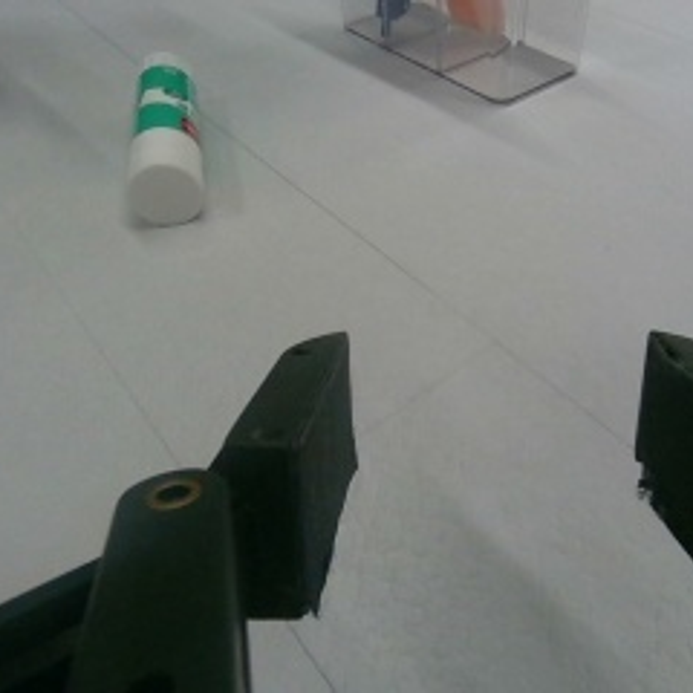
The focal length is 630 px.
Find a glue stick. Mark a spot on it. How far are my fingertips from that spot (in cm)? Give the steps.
Where the fingertips would meet: at (490, 382), depth ≈ 11.2 cm
Glue stick: at (163, 157), depth ≈ 21.7 cm
Ahead = object depth - fingertip depth = 21.7 - 11.2 = 10.5 cm
Right of the fingertips ≈ -10.5 cm
Down from the fingertips ≈ -7.2 cm
Total distance = √(ahead² + right² + down²) = √(10.5² + (-10.5)² + (-7.2)²) = 16.5 cm
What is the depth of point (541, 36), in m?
0.280
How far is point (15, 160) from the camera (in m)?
0.262
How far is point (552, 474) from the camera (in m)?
0.162
